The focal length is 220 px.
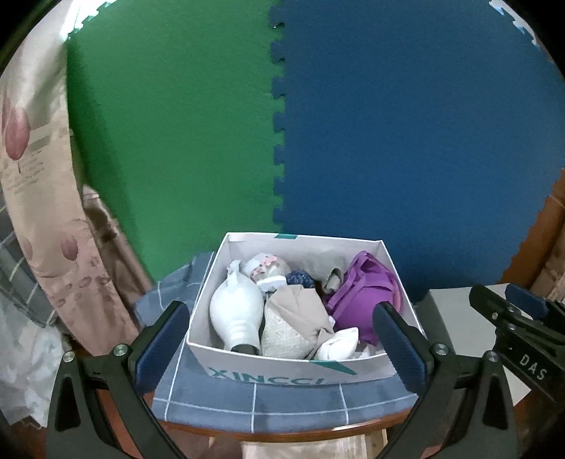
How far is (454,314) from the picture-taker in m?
0.386

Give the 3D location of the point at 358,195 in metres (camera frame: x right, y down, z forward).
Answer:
(0.176, -0.100, 0.463)

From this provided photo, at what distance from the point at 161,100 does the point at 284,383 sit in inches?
23.25

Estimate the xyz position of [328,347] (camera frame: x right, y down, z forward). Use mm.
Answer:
(57, 128, 232)

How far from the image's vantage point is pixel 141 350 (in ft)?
0.207

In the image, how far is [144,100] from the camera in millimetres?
355

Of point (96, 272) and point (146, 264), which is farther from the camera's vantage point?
point (146, 264)

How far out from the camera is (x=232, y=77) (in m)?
0.328

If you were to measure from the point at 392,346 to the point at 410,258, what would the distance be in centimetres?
56.5

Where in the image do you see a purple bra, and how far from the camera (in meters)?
[360,300], 0.284 meters

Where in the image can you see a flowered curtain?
(39,177)

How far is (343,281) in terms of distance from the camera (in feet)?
1.027

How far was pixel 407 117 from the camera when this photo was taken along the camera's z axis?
1.101 feet

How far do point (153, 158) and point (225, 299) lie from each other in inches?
16.49

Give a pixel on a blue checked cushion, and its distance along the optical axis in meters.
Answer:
(282, 399), 0.245 meters

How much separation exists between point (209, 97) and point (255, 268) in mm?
351

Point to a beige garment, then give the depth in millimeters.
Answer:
(300,311), 256 millimeters

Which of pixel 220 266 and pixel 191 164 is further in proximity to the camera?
pixel 191 164

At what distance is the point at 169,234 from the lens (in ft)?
1.871

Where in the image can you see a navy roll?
(300, 279)

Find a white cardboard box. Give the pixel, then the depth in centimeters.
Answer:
(293, 371), 22.2 centimeters

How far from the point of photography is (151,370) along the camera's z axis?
0.206 feet

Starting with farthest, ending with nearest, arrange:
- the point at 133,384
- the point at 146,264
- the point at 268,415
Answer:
the point at 146,264
the point at 268,415
the point at 133,384
